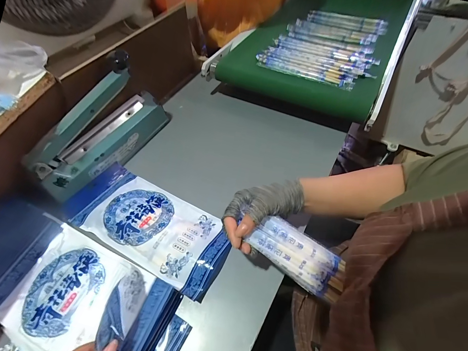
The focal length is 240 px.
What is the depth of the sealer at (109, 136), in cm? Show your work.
Opposite edges: (46, 190), (148, 92)
Real span ≈ 29.2 cm
Span in pixels = √((148 - 46)² + (190 - 92)²) = 141 px
Distance = focal length × real span / span in pixels = 240 × 29.2 / 141 = 49.7 cm
